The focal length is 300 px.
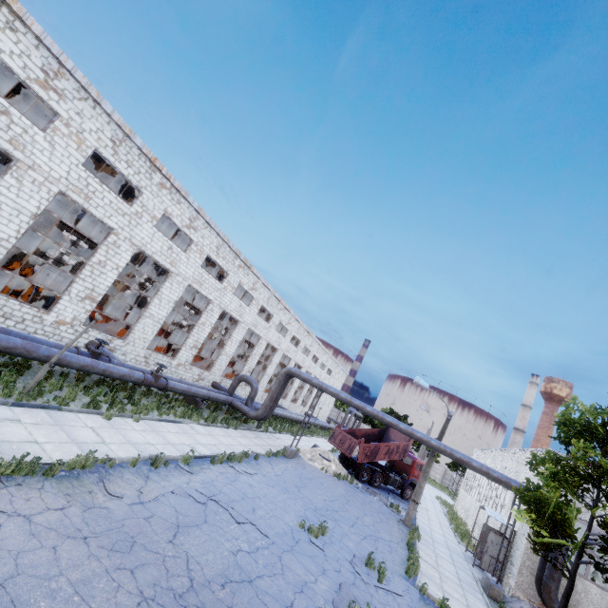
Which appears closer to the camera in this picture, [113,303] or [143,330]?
[143,330]

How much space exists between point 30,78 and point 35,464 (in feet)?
45.7

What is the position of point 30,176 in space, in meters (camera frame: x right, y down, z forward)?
(-11.29, -5.28, 12.57)

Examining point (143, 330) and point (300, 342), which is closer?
point (143, 330)

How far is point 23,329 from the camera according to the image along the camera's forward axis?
554 inches

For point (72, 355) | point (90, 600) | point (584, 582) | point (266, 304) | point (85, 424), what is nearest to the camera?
point (90, 600)

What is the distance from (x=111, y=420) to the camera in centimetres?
1151

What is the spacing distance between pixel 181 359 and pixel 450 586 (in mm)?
20111

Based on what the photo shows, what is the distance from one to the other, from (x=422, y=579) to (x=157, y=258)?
20.6m

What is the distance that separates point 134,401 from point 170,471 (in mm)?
5426

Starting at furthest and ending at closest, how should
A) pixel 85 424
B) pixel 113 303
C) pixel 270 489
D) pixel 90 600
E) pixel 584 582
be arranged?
pixel 113 303 > pixel 584 582 > pixel 270 489 > pixel 85 424 > pixel 90 600

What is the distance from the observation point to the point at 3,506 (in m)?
5.55

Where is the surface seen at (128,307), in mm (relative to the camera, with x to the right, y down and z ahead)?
(-14675, 278, 25453)

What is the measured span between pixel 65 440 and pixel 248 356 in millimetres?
22360

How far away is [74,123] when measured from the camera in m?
13.2

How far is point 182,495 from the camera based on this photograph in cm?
902

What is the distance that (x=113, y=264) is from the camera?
651 inches

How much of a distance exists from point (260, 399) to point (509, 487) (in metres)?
25.5

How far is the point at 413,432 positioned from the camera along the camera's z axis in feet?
59.4

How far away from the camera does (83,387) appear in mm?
12586

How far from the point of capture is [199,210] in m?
19.7

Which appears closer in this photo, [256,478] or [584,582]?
[256,478]

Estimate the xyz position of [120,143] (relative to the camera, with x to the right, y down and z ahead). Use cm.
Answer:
(-902, -785, 1491)
